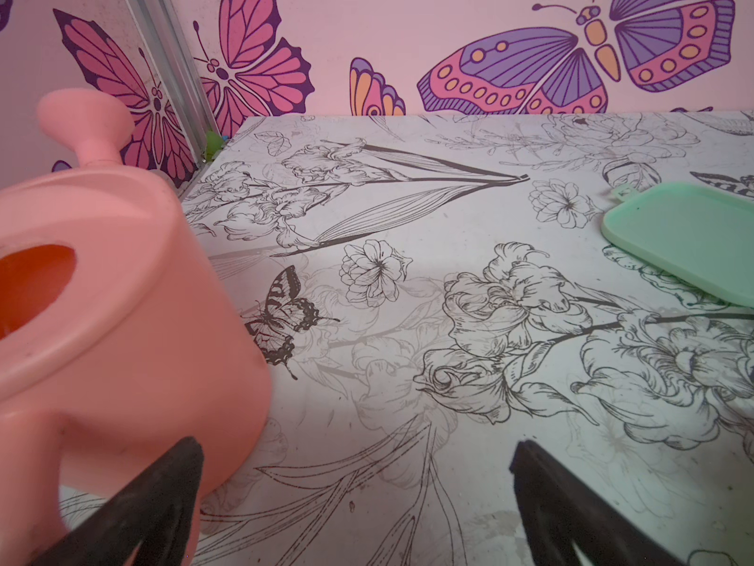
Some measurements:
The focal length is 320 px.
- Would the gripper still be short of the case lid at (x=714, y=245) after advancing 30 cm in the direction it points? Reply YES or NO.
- NO
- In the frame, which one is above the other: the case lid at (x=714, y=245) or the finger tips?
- the case lid at (x=714, y=245)
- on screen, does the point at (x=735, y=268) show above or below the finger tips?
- above
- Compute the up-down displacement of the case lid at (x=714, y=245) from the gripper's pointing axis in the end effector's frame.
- up by 0.4 cm
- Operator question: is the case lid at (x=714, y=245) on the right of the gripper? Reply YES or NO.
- YES
